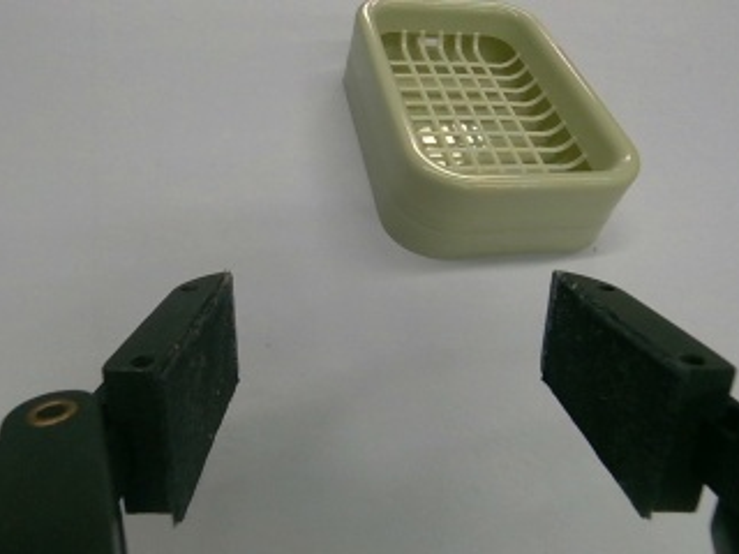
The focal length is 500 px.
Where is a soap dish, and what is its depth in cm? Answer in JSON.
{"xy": [499, 155], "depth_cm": 19.0}
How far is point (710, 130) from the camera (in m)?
0.244
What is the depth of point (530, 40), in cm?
22.0
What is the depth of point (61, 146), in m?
0.190
